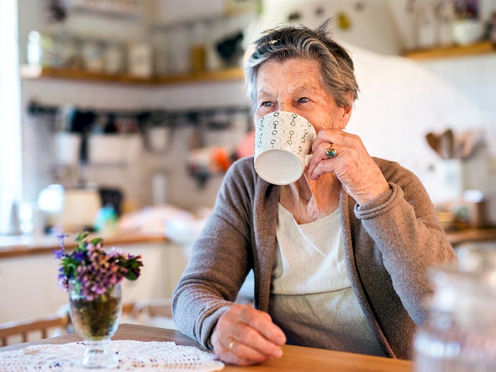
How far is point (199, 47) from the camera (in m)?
4.422
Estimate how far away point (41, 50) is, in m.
3.957
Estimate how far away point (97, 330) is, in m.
1.045
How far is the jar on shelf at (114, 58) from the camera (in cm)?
429.7
